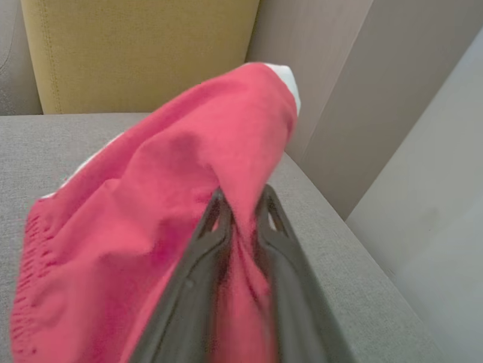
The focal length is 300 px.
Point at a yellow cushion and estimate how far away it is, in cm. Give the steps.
Pixel: (138, 14)
Opposite edges: (24, 22), (255, 22)
Apparent span = 255 - 24 = 231 px
Physical span ~ 29.8 cm
Distance = focal length * physical span / apparent span = 300 * 29.8 / 231 = 38.7 cm
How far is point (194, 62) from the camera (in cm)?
43.1
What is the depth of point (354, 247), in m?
0.27
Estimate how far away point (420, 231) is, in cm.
49.0
